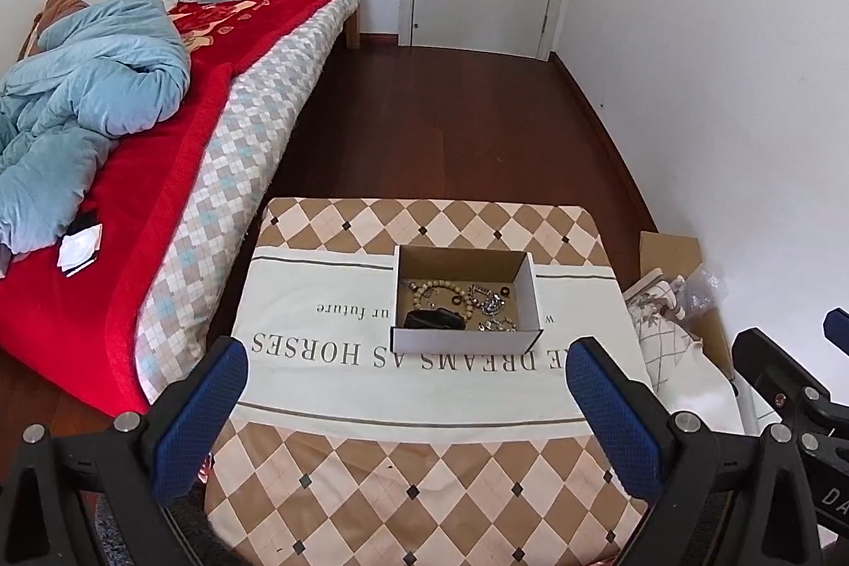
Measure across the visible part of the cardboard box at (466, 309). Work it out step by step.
True size: about 13.9 cm
Edges: (466, 354), (468, 248)
Size in pixels = sqrt((468 - 466)^2 + (354 - 248)^2) = 106 px
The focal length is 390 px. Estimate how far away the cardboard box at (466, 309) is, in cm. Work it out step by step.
Depth = focal length * true size / size in pixels = 390 * 13.9 / 106 = 51.1 cm
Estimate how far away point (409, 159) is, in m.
1.444
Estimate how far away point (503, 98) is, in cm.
180.3
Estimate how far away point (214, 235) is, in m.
0.585
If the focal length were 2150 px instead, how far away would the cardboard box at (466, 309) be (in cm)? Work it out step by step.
Depth = focal length * true size / size in pixels = 2150 * 13.9 / 106 = 281.9 cm
